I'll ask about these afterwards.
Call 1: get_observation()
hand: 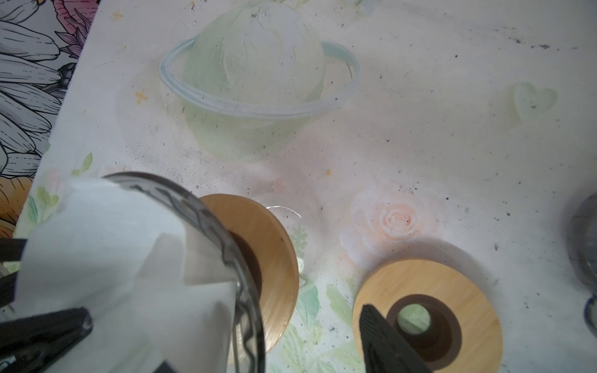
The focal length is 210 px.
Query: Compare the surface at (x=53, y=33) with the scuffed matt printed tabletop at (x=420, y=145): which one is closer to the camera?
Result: The scuffed matt printed tabletop at (x=420, y=145).
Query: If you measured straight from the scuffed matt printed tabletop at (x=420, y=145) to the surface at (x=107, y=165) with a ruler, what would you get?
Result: Around 0.430m.
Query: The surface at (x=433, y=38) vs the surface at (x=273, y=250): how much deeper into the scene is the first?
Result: Around 0.093m.
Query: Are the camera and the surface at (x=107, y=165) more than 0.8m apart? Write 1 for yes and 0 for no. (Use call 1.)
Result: 0
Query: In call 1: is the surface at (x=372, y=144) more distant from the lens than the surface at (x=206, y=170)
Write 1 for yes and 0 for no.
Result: 0
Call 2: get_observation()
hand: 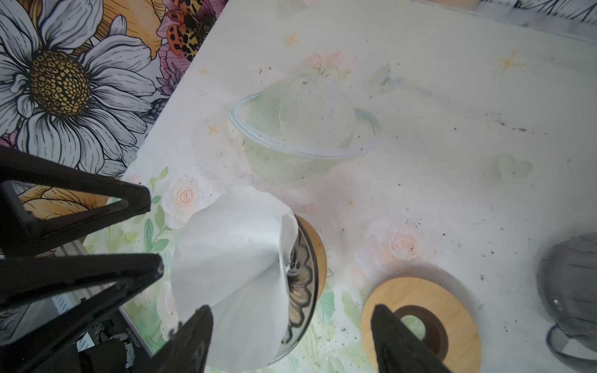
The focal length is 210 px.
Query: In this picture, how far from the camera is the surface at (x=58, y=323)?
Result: Around 0.090m.
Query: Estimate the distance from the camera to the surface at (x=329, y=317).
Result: Around 0.291m.
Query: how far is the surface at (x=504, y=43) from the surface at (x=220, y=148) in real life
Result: Around 0.454m.
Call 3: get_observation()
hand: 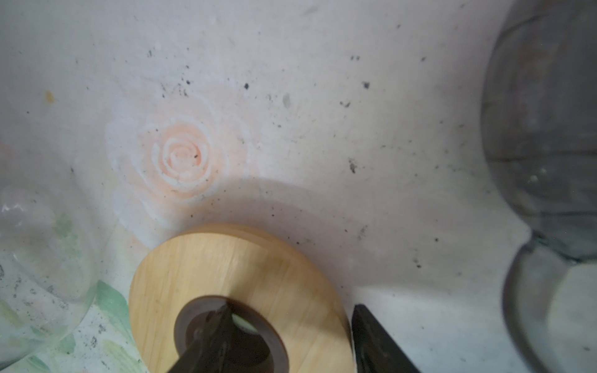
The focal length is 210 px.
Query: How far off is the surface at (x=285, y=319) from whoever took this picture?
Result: Around 0.089m.
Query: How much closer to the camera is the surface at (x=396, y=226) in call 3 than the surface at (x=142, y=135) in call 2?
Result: 0.424m.
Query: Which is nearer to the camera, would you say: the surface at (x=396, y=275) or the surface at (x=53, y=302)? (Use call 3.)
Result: The surface at (x=396, y=275).
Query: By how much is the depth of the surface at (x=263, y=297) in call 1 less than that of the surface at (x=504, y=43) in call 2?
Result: 0.161m.
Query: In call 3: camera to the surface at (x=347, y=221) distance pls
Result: Around 0.100m.
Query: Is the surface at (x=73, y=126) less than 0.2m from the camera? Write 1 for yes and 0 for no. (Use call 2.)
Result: 0
